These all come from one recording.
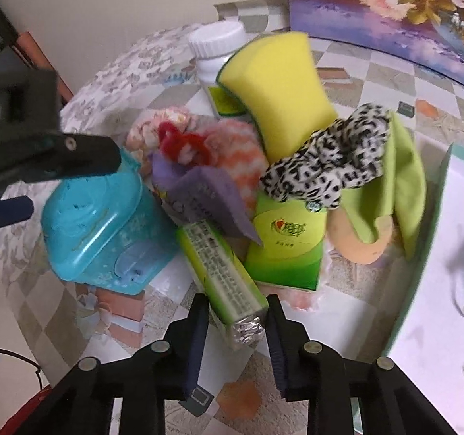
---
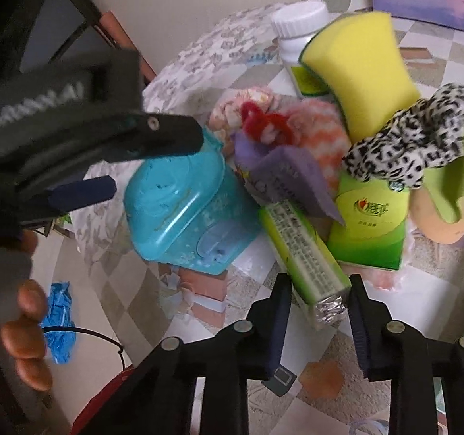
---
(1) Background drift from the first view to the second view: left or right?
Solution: right
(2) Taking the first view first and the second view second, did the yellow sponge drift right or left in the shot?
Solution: right
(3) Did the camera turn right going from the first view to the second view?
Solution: no
